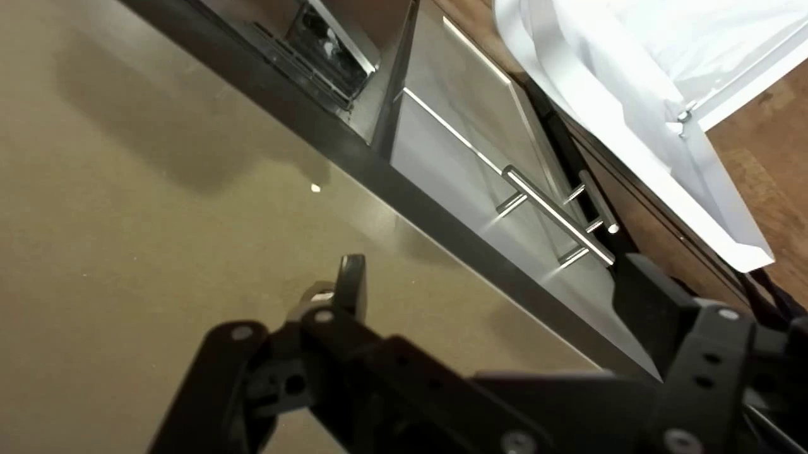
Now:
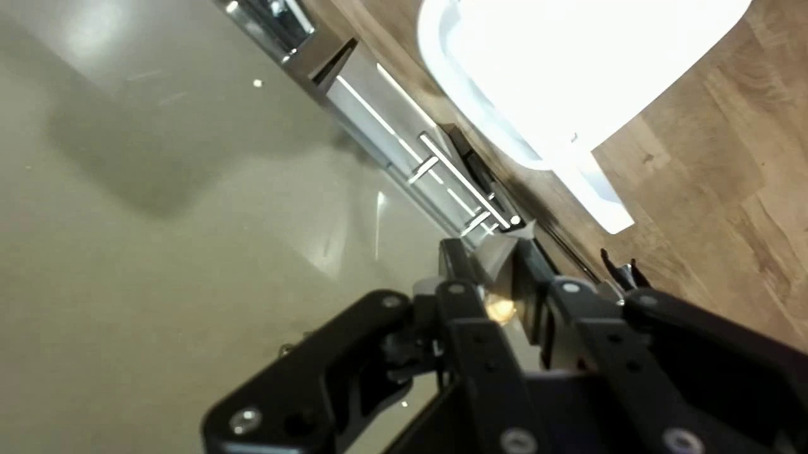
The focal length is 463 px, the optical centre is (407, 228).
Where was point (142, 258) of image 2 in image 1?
hidden
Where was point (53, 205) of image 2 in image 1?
[111, 308]
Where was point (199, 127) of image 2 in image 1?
[250, 234]
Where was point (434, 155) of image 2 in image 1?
[523, 193]
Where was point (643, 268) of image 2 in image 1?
hidden
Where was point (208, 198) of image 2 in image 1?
[269, 300]
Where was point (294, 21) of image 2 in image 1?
[352, 63]
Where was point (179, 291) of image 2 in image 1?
hidden
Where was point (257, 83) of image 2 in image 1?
[313, 188]
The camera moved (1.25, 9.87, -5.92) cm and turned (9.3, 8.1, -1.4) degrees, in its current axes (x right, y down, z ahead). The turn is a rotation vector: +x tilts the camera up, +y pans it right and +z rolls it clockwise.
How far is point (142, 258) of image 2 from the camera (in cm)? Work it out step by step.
In image 1: hidden, so can't triangulate
Depth by eye ≈ 31.3 cm
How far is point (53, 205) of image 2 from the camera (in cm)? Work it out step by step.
In image 1: (111, 308)
Lens distortion: small
With the camera's turn undone = (111, 308) rotated by (-9.3, -8.1, 1.4) degrees = (-11, 393)
Shift in y = 393 - 205 = 188 px
Pixels from centre = 393 - 228 = 165 px
Depth = (focal length · move down - pixels from centre · move ahead) / shift = (463 · 9.87 - 165 · (-5.92)) / 188 = (4569.81 - (-976.8)) / 188 = 5546.61 / 188 = 29.5 cm
